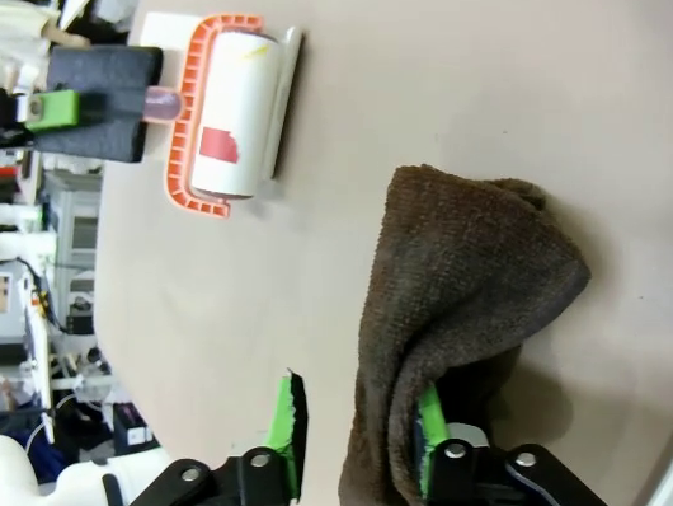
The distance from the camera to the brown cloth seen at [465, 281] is 13.5cm.
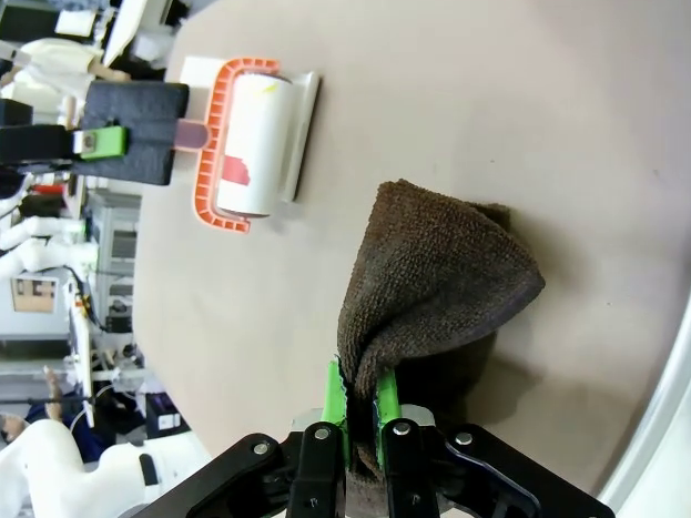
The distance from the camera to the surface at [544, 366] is 17.4cm.
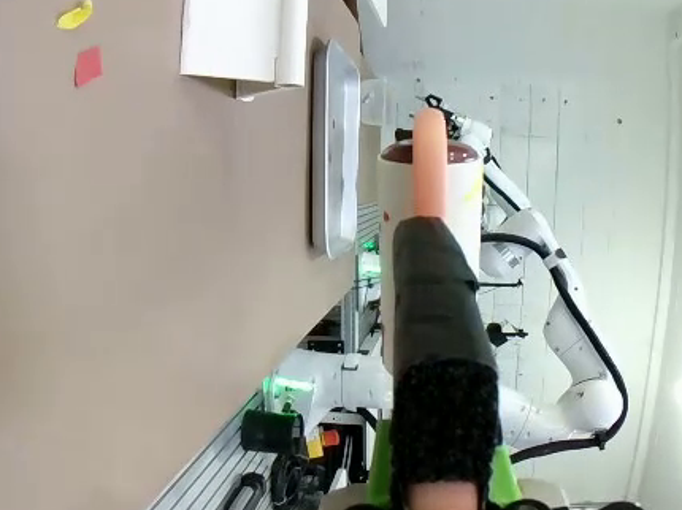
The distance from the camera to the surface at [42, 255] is 29.8cm.
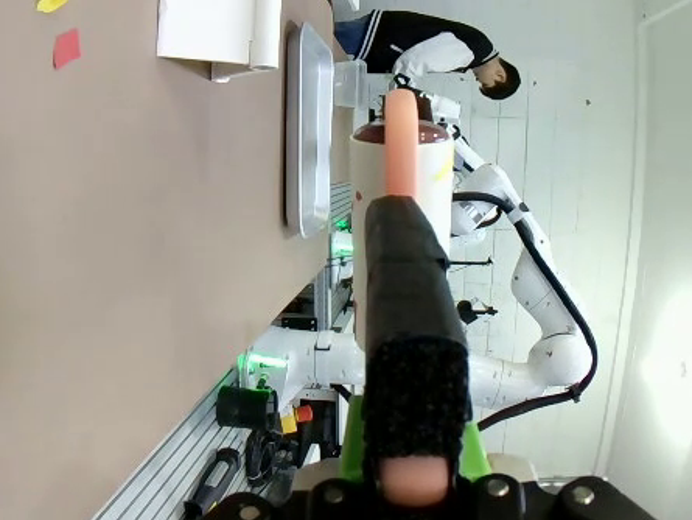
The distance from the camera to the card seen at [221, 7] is 45.6cm.
